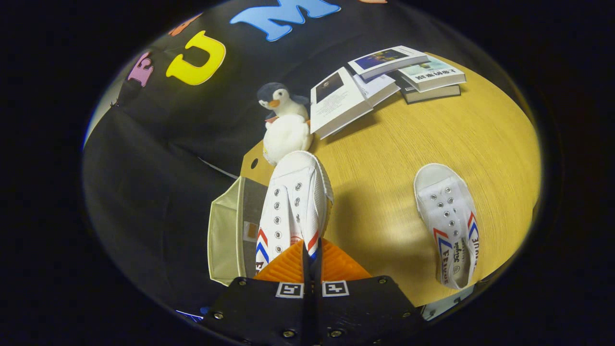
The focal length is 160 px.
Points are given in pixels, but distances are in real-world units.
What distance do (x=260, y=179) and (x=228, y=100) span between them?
18.60 inches

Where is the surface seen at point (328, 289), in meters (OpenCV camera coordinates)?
(0.009, 0.067, 0.063)

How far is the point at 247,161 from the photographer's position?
30.87 inches

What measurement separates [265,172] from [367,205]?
43.9cm

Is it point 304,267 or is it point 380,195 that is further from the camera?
point 380,195

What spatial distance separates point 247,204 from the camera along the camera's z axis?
0.899 feet

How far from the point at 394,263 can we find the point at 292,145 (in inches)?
15.60

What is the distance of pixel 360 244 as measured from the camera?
0.901ft

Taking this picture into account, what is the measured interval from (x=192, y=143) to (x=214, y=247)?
2.753ft

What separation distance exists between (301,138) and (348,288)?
398mm

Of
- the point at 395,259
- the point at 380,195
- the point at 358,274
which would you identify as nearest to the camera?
the point at 358,274

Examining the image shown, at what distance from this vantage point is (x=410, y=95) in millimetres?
270

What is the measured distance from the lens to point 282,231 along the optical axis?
0.473 feet

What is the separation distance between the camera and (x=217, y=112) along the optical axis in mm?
629

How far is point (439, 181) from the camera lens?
0.185 meters

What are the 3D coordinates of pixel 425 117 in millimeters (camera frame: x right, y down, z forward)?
(255, -160, 259)

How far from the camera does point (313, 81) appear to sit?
21.38 inches

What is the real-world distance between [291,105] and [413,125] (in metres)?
0.367

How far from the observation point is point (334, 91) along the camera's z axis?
0.380 m

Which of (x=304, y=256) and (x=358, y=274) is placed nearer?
(x=358, y=274)

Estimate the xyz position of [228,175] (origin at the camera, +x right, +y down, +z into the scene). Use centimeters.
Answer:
(-63.5, -3.0, 108.7)

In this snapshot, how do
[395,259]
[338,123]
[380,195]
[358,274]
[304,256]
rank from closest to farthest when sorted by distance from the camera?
[358,274] → [304,256] → [395,259] → [380,195] → [338,123]

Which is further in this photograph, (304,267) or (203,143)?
(203,143)
